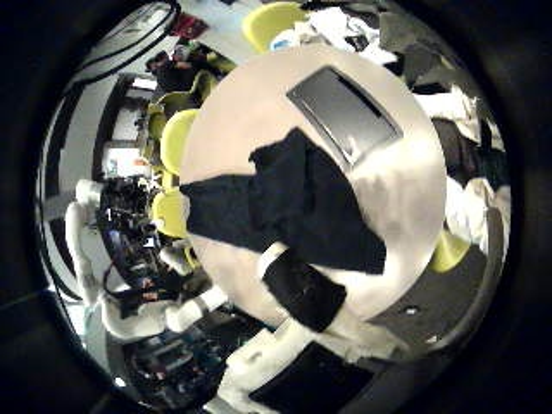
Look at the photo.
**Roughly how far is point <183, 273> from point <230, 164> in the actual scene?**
About 165.7 centimetres apart.

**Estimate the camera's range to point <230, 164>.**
The camera is 36.0 centimetres from point <230, 164>.

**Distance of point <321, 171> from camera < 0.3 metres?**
yes

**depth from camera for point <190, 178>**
50.7 centimetres.

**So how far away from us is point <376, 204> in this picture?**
Looks like 18.4 centimetres.

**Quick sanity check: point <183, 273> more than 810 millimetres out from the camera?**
yes

